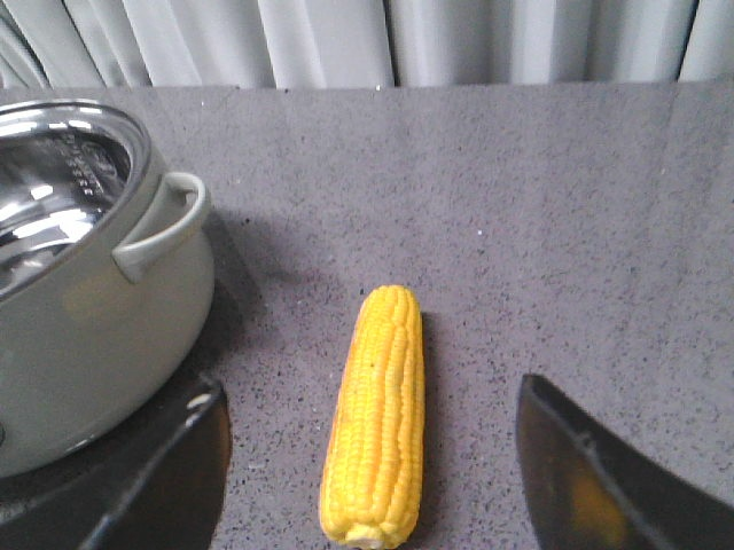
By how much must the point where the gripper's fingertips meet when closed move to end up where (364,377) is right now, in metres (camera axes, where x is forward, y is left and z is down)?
(0.187, 0.005, 0.030)

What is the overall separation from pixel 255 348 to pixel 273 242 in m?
0.113

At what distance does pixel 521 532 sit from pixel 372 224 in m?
0.265

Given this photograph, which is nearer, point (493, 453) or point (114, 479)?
point (114, 479)

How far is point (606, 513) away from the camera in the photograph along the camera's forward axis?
0.243ft

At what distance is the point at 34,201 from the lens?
439 millimetres

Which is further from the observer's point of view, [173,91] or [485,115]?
[173,91]

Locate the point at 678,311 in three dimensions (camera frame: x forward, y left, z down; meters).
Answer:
(0.364, -0.197, 0.031)

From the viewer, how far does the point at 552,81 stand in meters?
0.611

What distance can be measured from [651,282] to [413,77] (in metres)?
0.378

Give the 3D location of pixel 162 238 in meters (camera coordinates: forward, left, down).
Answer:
(0.299, 0.111, -0.013)

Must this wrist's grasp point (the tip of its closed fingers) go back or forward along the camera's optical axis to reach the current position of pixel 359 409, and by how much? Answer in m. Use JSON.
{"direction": "forward", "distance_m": 0.173}

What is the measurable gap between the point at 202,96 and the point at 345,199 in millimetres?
310

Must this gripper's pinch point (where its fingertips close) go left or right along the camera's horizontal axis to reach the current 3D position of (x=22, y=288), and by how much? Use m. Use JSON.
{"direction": "left", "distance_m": 0.163}

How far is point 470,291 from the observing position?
1.322 ft

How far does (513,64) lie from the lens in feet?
2.062

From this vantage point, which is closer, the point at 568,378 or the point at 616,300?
the point at 568,378

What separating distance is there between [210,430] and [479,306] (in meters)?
0.309

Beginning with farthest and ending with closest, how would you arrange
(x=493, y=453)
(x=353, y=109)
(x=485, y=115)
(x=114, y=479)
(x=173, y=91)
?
(x=173, y=91)
(x=353, y=109)
(x=485, y=115)
(x=493, y=453)
(x=114, y=479)

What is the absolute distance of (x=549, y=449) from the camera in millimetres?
94

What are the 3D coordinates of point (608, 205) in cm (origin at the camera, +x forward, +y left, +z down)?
(44.6, -18.7, -4.5)

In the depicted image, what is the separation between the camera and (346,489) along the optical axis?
0.860ft

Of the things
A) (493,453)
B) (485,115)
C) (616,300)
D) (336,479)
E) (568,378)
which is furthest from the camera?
(485,115)

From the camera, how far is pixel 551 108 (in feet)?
1.854

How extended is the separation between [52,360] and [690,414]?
0.341 m

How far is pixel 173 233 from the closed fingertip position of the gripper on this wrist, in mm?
218

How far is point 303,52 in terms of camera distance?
65.1 cm
